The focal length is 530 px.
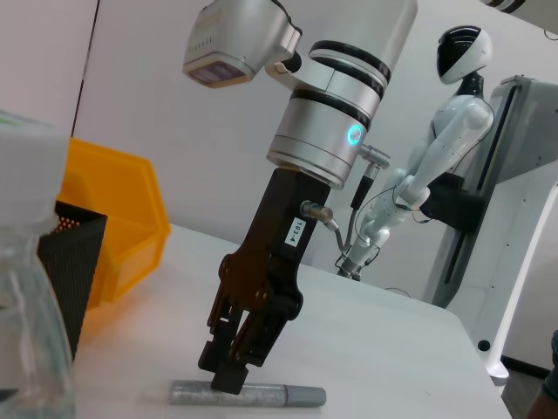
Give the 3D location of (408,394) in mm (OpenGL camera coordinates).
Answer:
(112, -151, -444)

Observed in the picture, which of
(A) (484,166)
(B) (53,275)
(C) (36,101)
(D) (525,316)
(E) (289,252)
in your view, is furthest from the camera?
(D) (525,316)

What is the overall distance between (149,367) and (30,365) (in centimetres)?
28.2

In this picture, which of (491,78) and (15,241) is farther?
(491,78)

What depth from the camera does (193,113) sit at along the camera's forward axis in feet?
2.546

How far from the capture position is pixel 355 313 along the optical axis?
1.983 ft

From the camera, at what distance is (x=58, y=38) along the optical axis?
2.284ft

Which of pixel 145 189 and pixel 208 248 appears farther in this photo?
pixel 208 248

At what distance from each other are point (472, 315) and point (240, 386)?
173.7 centimetres

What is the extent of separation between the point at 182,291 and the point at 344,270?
151.8 centimetres

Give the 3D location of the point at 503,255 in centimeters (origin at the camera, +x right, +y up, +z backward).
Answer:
(80.0, -15.2, -186.3)

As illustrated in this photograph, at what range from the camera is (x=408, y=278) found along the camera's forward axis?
2.429 meters

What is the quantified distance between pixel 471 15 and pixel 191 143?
1.932 meters

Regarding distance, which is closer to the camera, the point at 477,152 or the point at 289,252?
the point at 289,252

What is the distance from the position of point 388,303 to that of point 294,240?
0.382 meters

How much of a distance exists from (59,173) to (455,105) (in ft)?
6.285

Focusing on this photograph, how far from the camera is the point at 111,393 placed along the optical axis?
13.12 inches

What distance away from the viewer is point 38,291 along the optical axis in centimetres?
10.7

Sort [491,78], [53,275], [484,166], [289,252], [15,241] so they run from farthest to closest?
[491,78]
[484,166]
[289,252]
[53,275]
[15,241]

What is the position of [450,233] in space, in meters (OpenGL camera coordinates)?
(0.654, -0.081, -1.973)

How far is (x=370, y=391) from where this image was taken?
0.430 m

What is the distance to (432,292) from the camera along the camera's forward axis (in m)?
2.001

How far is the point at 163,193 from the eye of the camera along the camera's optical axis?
799 mm
